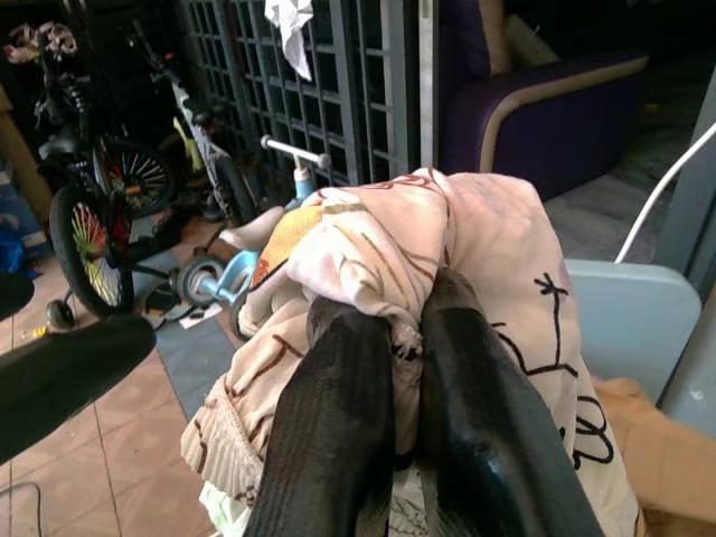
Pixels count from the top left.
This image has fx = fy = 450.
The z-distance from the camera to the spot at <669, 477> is 9.7 in.
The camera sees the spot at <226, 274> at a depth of 54.7 in.
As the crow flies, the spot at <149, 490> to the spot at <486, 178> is 43.9 in.
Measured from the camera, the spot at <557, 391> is 4.2 in away.
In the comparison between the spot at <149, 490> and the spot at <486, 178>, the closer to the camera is the spot at <486, 178>.
